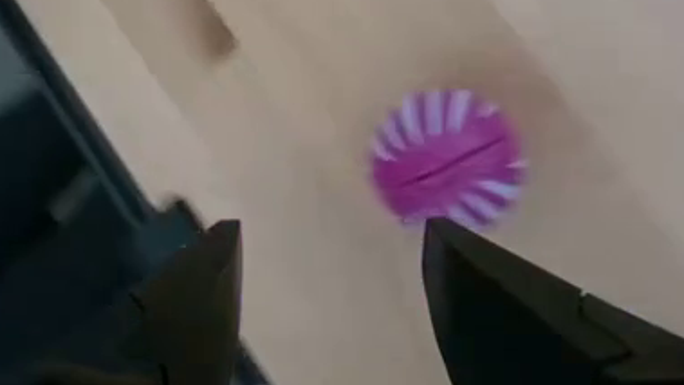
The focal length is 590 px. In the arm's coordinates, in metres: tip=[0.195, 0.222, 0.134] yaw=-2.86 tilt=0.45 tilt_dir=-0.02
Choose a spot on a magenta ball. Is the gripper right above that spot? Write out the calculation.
Magenta ball: pixel (448, 161)
Where the gripper would land: (434, 136)
Gap right in the image ≈ 0.005 m
Gap up in the image ≈ -0.009 m
Image right, in the arm's axes = (cos(yaw), sin(yaw)) = (cos(-2.86), sin(-2.86)) = (-0.961, -0.278)
Image up, in the arm's axes = (-sin(yaw), cos(yaw)) = (0.278, -0.961)
Move = gap right · image right + gap up · image up = 0.005 · (-0.961, -0.278) + (-0.009) · (0.278, -0.961) = (-0.007, 0.007) m
New position = tip + move = (0.195, 0.222) + (-0.007, 0.007) = (0.188, 0.229) m
Distance to move = √((-0.007)² + 0.007²) = 0.010 m
Lined up (within 0.02 m)? 0.010 < 0.02, so yes
